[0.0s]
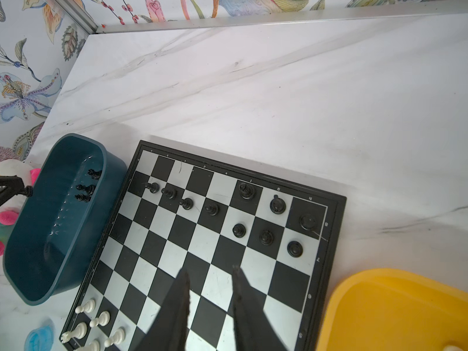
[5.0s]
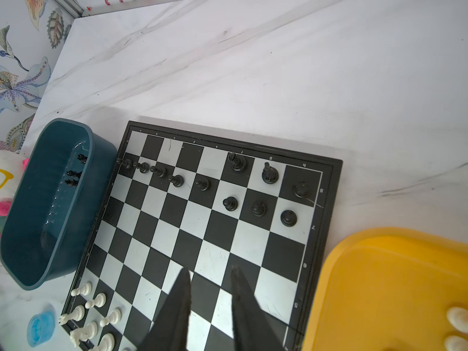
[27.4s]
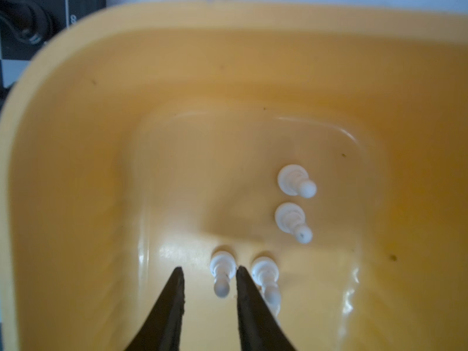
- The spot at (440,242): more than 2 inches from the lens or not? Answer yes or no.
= yes
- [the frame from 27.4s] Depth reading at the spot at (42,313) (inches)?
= 2.5
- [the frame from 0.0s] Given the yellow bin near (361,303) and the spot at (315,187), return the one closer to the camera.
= yellow bin near (361,303)
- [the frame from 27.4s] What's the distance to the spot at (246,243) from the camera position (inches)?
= 4.7
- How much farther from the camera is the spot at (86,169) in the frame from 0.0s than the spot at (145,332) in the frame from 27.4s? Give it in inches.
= 12.4
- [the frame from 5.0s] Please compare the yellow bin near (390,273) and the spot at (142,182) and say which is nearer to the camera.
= yellow bin near (390,273)
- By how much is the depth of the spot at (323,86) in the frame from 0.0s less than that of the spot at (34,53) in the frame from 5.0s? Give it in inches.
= 6.6
